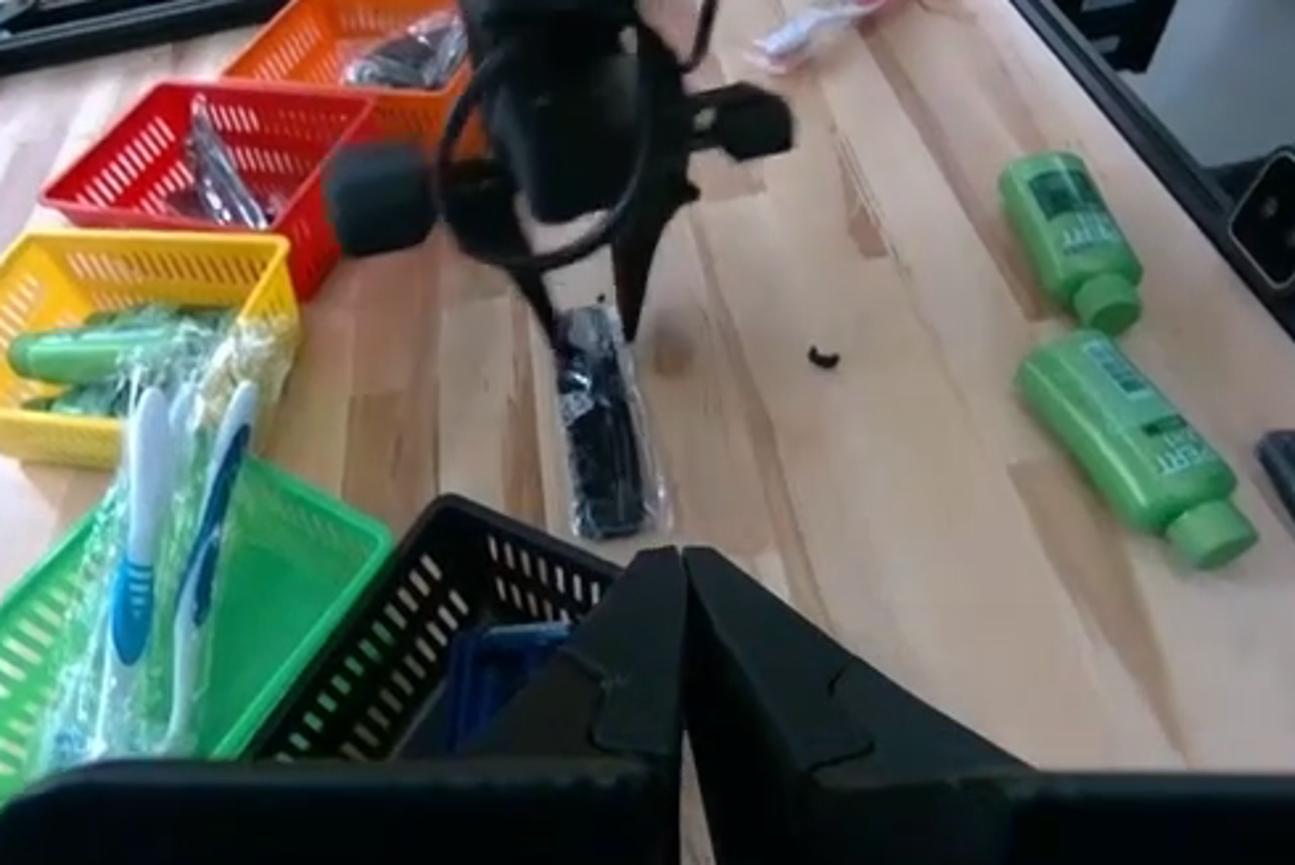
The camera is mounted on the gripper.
From the image, the width of the comb is estimated at 1.4 inches.
